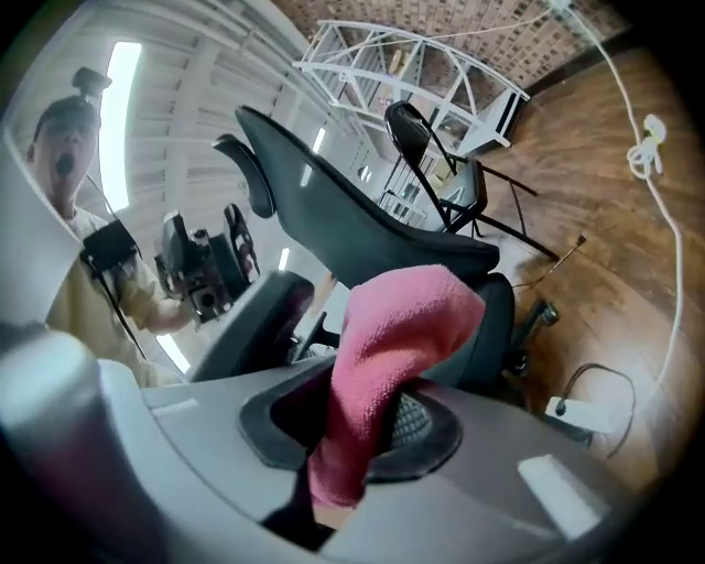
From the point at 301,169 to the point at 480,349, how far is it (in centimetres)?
39.0

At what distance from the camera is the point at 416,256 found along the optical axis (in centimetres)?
22.2

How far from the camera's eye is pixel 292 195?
367 millimetres

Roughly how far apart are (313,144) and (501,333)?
3.609 metres

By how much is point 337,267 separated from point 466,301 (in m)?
0.408

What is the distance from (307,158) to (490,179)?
4.857 ft

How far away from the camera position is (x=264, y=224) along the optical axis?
2.823m

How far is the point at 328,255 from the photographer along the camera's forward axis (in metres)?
0.458

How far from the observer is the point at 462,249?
0.631ft

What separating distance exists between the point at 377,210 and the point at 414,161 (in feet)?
1.077

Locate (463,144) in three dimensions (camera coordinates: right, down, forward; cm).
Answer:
(132.1, -160.6, 147.3)

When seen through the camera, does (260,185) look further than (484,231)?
No

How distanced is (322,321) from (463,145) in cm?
240.8

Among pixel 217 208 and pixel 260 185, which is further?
pixel 217 208

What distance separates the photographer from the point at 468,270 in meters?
0.205

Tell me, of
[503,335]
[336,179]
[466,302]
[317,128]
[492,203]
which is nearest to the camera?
[466,302]

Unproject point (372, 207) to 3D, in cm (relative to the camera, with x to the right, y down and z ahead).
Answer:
(2.7, -10.2, 23.2)

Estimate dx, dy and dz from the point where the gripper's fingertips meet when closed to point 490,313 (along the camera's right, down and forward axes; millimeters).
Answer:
(178, -7, 64)

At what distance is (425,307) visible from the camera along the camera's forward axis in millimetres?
72

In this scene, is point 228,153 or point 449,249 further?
point 228,153

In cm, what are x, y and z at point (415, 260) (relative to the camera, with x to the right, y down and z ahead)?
(8.8, -2.4, 22.8)

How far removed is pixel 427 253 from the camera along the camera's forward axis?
0.208 metres

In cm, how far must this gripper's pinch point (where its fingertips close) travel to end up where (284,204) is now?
46.9

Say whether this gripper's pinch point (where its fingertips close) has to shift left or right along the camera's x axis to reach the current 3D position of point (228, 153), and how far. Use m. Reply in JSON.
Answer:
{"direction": "left", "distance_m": 0.319}

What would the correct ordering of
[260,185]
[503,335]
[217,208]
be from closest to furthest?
[503,335], [260,185], [217,208]

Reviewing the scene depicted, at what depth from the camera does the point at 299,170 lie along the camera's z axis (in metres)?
0.273

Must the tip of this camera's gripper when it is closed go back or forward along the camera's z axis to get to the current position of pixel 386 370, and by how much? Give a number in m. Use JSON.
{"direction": "back", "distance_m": 0.034}
